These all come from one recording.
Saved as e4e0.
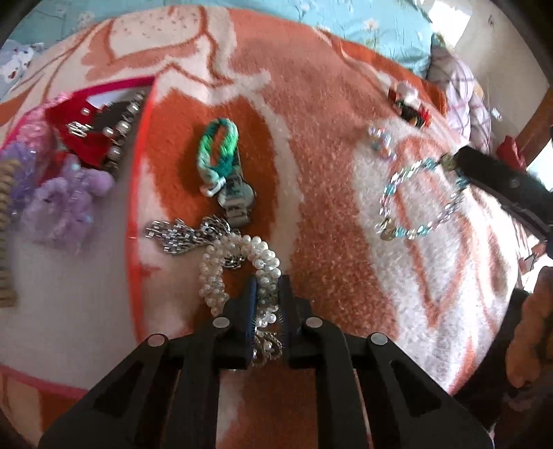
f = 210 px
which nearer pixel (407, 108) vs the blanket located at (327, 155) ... the blanket located at (327, 155)
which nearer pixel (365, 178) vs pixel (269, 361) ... pixel (269, 361)
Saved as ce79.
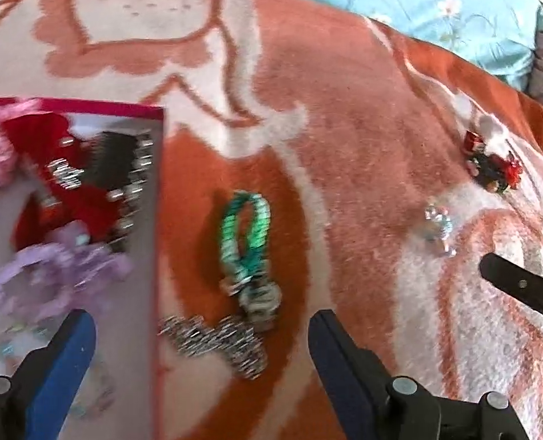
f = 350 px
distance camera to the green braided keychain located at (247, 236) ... 0.263 m
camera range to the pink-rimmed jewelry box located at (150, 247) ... 0.212 m
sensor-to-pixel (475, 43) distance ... 0.599 m
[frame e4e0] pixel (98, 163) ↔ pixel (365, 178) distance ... 0.231 m
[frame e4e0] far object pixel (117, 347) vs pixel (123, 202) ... pixel (123, 202)
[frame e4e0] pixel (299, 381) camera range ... 0.106 m
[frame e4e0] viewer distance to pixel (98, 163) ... 0.117 m
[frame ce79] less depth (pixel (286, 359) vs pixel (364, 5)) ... pixel (286, 359)
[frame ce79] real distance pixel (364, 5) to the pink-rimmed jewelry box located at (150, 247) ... 0.554 m
